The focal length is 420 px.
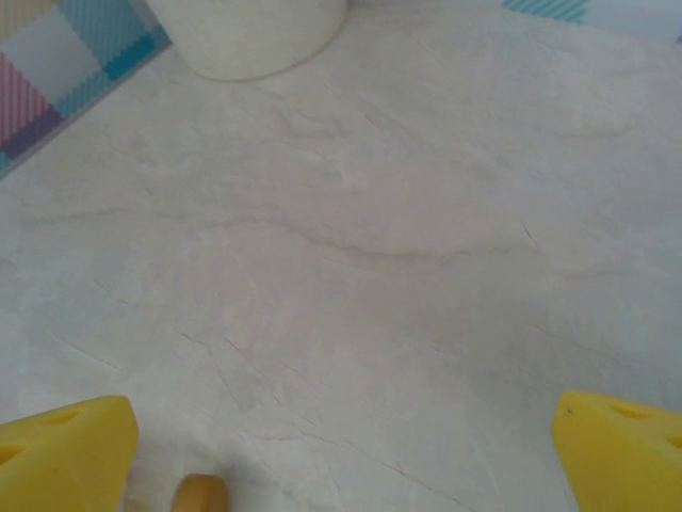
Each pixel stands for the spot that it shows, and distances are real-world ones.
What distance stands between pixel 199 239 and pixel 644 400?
0.35m

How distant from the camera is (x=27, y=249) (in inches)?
16.21

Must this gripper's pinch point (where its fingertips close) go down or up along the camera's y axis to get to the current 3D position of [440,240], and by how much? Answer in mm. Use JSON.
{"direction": "up", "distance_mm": 48}

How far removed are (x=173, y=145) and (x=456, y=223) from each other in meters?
0.31

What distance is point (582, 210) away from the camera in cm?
31.6

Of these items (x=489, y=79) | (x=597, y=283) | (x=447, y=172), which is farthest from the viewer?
(x=489, y=79)

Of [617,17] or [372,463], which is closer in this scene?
[372,463]

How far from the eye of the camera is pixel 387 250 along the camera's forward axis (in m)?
0.33

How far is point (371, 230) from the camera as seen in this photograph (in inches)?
13.54

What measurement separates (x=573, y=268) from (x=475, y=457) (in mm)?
148

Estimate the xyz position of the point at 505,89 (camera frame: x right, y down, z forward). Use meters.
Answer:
(0.162, -0.160, 0.396)

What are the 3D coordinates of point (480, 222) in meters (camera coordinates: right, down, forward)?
(0.113, -0.028, 0.328)

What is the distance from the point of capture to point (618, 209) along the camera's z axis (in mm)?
311

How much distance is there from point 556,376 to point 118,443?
0.26m

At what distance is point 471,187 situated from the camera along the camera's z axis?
0.35m

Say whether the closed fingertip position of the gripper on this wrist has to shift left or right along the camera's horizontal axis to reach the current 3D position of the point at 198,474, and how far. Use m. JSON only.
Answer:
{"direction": "left", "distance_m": 0.084}

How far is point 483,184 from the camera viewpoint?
346 mm

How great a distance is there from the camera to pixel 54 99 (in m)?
0.56

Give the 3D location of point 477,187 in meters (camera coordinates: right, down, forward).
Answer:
(0.117, -0.058, 0.345)

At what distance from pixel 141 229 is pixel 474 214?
0.989 feet

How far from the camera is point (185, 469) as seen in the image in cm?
27.6

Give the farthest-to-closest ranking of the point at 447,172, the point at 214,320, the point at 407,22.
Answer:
the point at 407,22, the point at 447,172, the point at 214,320

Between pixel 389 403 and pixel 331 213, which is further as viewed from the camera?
pixel 331 213

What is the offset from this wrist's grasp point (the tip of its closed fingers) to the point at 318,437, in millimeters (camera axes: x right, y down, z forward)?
(-13, 82, 177)

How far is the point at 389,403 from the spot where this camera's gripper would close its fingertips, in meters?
0.19

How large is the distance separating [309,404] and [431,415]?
0.08 meters

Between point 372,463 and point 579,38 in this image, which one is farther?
point 579,38
